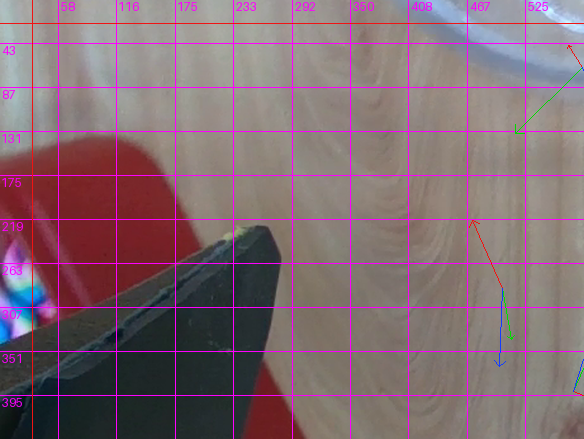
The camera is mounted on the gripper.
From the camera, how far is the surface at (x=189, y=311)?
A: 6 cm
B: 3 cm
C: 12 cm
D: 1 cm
C
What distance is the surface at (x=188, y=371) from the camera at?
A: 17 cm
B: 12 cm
B
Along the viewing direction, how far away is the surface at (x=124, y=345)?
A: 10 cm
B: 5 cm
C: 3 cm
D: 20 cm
A
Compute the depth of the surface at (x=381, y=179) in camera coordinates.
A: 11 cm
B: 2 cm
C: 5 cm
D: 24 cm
D
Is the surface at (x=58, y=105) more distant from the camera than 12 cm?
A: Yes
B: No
A
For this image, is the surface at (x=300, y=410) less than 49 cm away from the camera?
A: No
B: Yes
B
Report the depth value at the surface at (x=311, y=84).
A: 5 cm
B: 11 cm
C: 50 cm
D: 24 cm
D
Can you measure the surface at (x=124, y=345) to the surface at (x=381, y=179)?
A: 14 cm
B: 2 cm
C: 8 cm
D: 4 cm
A
